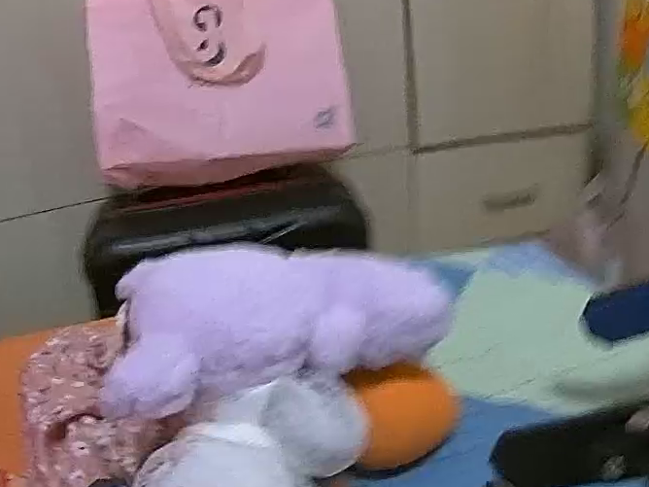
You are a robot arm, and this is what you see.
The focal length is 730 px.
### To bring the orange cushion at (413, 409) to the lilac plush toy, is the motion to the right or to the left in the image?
left

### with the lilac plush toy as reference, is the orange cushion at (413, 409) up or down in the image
down

